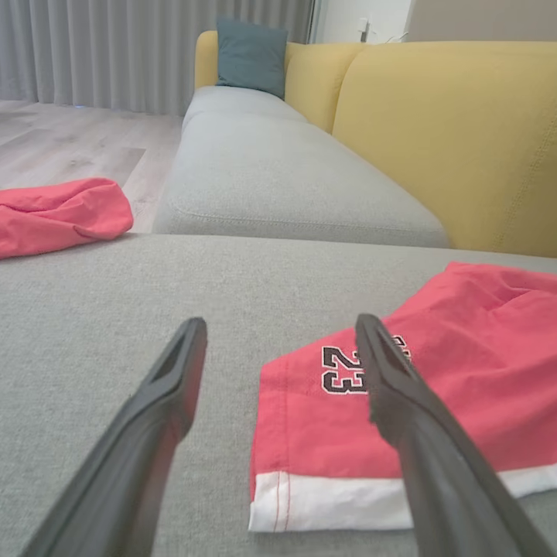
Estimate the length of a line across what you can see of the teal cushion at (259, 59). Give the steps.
Actual size: about 43.4 cm
Edge pixels: (218, 52), (283, 64)
Apparent size = sqrt((283 - 218)^2 + (64 - 52)^2) = 66 px
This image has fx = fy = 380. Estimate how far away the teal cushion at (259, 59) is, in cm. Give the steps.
Distance from the camera = focal length * actual size / apparent size = 380 * 43.4 / 66 = 249.9 cm
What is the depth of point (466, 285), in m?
0.311
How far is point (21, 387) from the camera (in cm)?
23.2
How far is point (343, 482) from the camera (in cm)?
19.8
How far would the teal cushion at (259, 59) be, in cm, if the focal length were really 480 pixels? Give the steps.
Distance from the camera = focal length * actual size / apparent size = 480 * 43.4 / 66 = 315.6 cm
